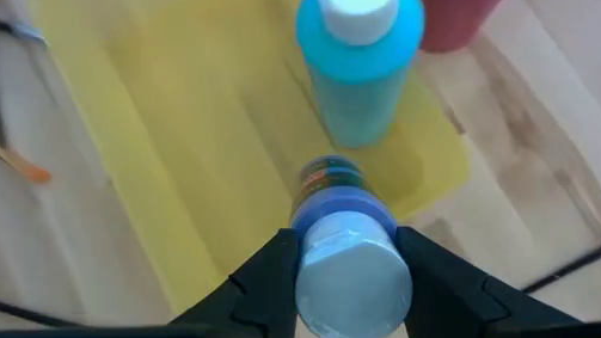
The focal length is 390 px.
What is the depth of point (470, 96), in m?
0.277
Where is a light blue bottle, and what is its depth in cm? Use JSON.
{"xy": [359, 16], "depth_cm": 12.2}
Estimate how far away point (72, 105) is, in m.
0.308
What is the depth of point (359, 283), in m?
0.084
